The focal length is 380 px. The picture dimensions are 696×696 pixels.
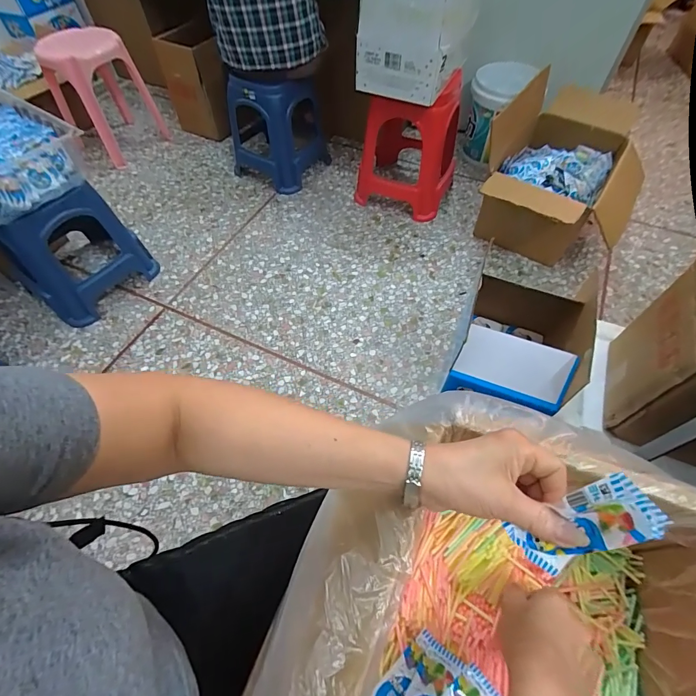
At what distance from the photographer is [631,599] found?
16.44 inches

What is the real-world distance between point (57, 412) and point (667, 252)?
200.6cm

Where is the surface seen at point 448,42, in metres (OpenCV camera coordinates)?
(0.287, -0.873, 1.080)

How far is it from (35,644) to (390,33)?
147.9 centimetres

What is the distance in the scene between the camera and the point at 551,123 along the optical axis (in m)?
1.576

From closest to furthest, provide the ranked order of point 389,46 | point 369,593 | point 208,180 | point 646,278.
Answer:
point 369,593, point 389,46, point 646,278, point 208,180

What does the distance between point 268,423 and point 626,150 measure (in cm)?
184.2

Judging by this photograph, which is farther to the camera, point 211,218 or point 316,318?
point 211,218

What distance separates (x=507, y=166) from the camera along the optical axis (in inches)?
57.86

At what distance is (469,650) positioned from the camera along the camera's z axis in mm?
396

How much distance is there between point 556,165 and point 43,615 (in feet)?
6.022

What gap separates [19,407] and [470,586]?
448 millimetres

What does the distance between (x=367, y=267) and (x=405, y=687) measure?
127.7cm

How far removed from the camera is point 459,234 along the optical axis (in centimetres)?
157.9

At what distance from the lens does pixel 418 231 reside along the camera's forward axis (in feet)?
5.176

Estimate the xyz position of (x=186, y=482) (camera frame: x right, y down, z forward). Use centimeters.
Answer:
(-43.2, 36.2, 101.2)

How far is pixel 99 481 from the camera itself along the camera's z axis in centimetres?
26.9

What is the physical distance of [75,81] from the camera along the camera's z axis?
159.4cm

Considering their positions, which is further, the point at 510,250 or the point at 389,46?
the point at 510,250

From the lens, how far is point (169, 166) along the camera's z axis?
1857mm

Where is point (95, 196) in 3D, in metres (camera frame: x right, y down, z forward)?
(-0.789, -0.475, 1.183)

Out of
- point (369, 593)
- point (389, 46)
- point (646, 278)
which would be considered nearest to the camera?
point (369, 593)

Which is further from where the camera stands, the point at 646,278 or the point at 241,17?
the point at 646,278
